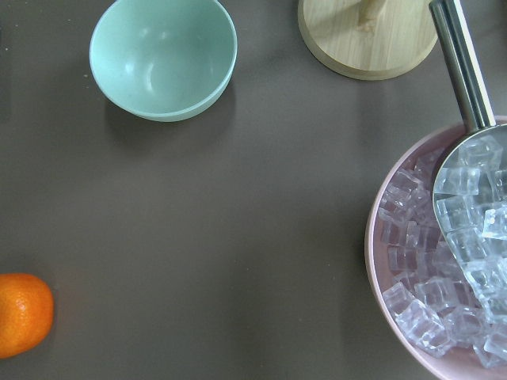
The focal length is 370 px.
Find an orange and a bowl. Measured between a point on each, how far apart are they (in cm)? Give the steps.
Orange: at (27, 302), depth ≈ 31.0 cm
Bowl: at (162, 55), depth ≈ 38.3 cm
Offset across the image ≈ 25.6 cm
Depth offset = 38.3 − 31.0 = 7.3 cm
Distance = √(offset across the image² + depth offset²) = √(25.6² + 7.3²) = 26.6 cm
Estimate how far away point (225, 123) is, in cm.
37.8
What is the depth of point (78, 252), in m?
0.36
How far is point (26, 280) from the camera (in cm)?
32.4
